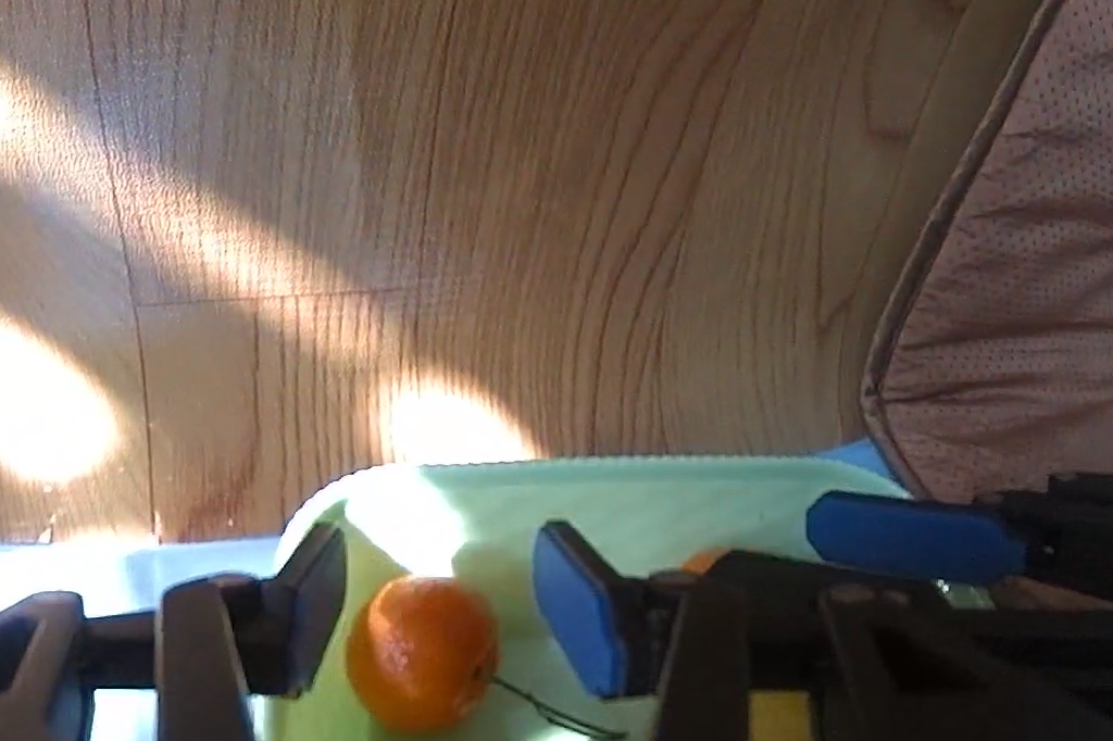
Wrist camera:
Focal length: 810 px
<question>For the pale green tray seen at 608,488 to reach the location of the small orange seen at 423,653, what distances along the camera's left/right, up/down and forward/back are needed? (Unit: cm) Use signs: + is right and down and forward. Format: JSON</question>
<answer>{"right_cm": -4.6, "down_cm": 3.2, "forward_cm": -3.2}</answer>
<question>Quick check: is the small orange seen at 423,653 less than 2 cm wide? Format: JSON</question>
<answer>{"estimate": false}</answer>
